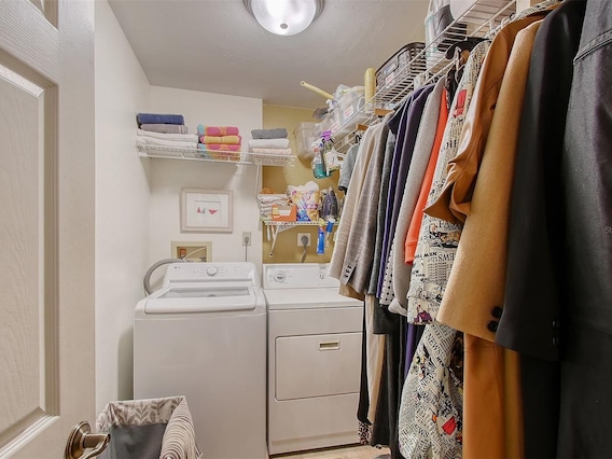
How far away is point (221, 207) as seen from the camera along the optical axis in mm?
2136

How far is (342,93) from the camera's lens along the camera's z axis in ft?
5.30

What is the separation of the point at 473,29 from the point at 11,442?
58.0 inches

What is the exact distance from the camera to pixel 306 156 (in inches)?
89.9

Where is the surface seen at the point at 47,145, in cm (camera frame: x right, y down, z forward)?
(-46, -15, 46)

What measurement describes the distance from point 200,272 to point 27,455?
1.52 m

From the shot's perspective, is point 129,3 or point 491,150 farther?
point 129,3

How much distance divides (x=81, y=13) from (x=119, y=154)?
103 cm

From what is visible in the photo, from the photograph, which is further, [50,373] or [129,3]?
[129,3]

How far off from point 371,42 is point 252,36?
27.8 inches

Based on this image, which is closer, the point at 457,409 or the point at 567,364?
the point at 567,364

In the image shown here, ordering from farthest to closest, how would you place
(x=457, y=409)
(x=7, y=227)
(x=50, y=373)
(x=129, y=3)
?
(x=129, y=3)
(x=457, y=409)
(x=50, y=373)
(x=7, y=227)

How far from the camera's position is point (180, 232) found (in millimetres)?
2082

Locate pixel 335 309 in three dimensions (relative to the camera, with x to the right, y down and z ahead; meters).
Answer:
(0.18, 0.49, 1.62)

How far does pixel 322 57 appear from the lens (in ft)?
5.65

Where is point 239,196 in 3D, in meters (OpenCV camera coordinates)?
(-0.56, -0.27, 2.19)

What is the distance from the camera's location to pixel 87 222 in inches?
22.2

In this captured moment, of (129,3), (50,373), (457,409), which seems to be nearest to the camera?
(50,373)

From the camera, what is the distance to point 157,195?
6.66 feet

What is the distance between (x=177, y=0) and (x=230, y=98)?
2.88 ft

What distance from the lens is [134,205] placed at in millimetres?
1645

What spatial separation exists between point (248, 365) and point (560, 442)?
1.32 m

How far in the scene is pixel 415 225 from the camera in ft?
2.13
